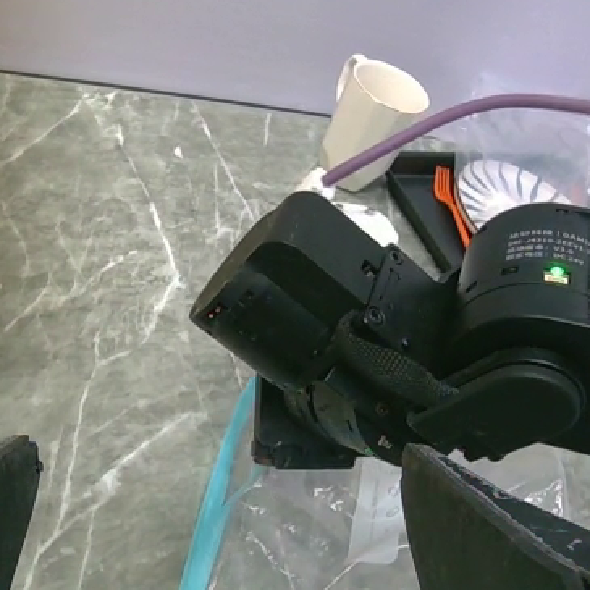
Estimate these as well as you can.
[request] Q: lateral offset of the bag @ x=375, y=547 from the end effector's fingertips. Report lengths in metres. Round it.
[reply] 0.10 m to the right
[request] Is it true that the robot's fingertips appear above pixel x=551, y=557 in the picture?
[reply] Yes
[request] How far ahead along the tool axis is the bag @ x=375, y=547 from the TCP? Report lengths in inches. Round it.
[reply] Around 5 in
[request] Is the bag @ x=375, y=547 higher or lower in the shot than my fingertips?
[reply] Lower
